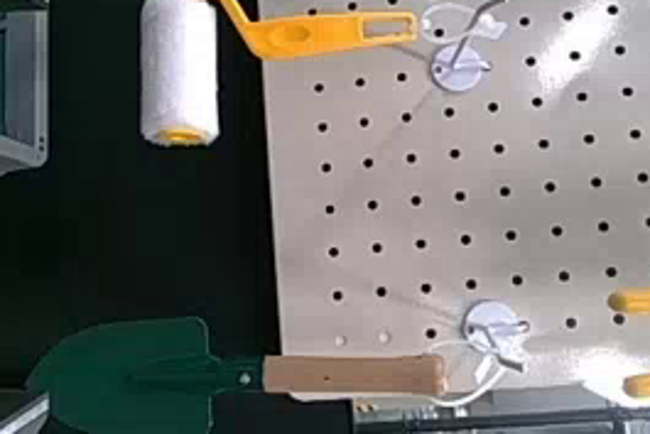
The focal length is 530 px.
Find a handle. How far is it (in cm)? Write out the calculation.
Pixel: (410, 376)
Edges: (266, 376), (445, 376)
Size in the image = 445 − 266 = 179 px
True size ≈ 8.7 cm
Distance = focal length × true size ÷ size in the image = 530 × 8.7 ÷ 179 = 25.8 cm
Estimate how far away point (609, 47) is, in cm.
35.2
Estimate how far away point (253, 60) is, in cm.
40.5
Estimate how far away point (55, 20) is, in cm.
43.3
